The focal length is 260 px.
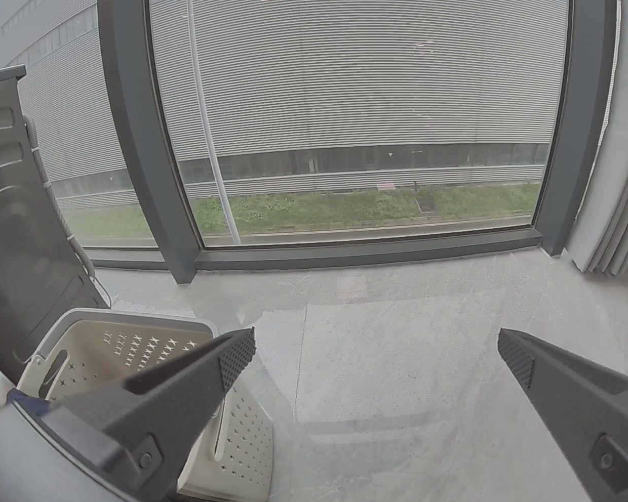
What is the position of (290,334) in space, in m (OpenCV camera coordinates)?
(-0.072, 0.248, 0.791)

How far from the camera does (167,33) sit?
2.052 ft

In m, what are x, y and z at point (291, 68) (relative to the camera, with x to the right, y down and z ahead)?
(-0.087, -0.531, 0.671)

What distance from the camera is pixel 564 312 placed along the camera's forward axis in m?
0.612

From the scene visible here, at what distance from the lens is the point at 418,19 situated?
53.1 centimetres

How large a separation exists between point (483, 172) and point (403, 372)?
0.733m

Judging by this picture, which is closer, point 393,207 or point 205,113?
point 205,113

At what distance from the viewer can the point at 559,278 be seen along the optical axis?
0.716 metres

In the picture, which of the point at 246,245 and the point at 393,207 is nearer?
the point at 393,207

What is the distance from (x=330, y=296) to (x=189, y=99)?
80.1cm

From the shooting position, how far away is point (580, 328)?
551 mm

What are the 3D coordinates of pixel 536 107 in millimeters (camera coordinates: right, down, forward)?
(768, -484, 618)

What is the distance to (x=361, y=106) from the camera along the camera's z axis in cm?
71.9

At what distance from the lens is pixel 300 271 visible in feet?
3.316

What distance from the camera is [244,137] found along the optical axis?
0.820m

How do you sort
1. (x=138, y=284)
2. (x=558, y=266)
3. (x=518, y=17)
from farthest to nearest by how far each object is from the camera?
(x=138, y=284) > (x=558, y=266) > (x=518, y=17)

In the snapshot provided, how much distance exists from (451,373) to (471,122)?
773 millimetres

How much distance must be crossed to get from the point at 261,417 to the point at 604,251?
1.180 meters

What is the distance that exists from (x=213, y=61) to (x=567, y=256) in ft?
4.935

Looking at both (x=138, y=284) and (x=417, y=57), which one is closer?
(x=417, y=57)

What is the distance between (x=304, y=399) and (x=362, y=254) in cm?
53.2

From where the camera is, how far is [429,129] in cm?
73.5

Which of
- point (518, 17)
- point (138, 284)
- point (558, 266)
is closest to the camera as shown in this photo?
point (518, 17)
